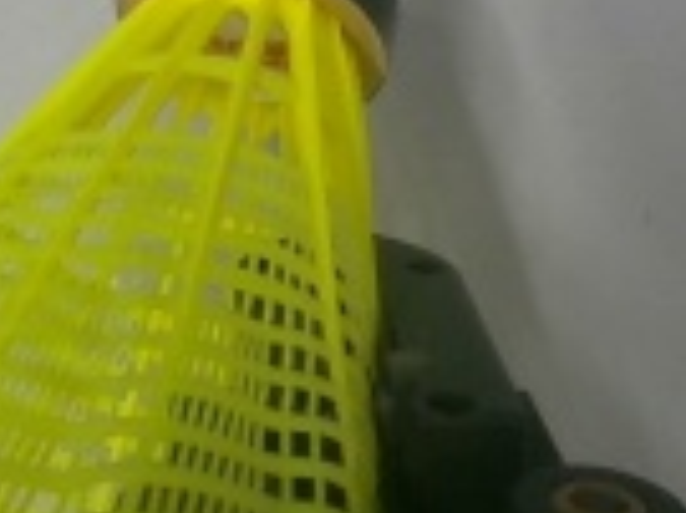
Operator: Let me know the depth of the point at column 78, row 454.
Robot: It's 6.9 cm away.
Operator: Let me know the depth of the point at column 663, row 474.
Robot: It's 13.2 cm away.
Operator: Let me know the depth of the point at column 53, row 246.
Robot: It's 7.2 cm away.
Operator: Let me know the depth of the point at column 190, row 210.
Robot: It's 7.5 cm away.
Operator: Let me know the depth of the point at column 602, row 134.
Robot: It's 13.4 cm away.
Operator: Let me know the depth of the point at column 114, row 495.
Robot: It's 6.8 cm away.
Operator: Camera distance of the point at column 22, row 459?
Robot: Maybe 6.8 cm.
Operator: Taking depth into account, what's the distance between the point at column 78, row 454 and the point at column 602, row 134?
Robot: roughly 8.4 cm
